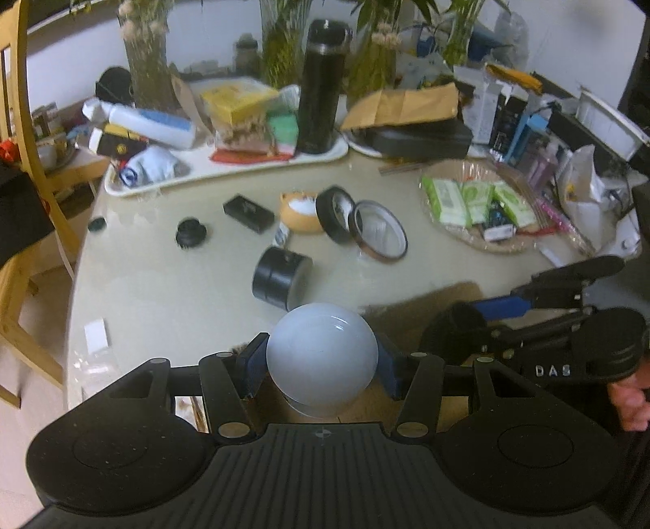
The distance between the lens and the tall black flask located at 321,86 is 40.5 centimetres.
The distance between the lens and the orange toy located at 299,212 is 34.4 centimetres.
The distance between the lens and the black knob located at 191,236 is 33.9 centimetres.
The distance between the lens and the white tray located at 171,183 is 39.3 centimetres.
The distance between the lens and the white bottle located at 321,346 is 12.6 centimetres.
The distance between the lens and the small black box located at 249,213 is 37.5 centimetres.
